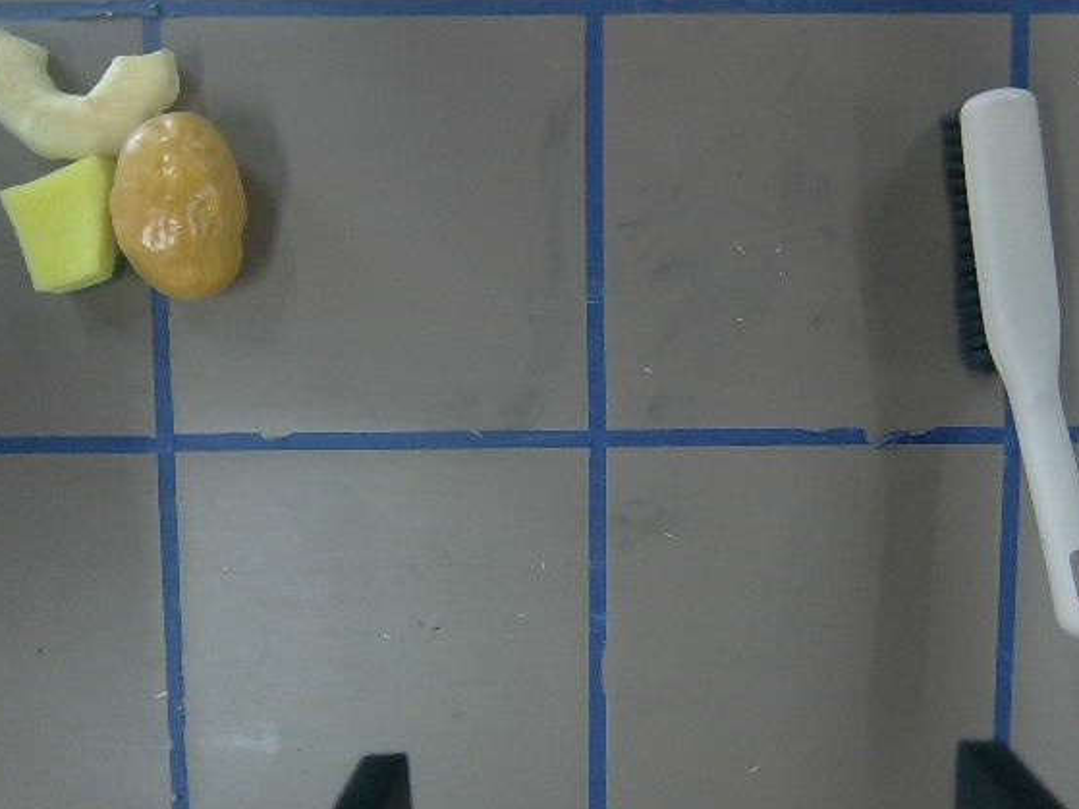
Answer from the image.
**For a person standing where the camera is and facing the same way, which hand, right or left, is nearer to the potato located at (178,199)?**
Left

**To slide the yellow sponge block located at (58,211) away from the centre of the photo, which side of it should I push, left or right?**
Right

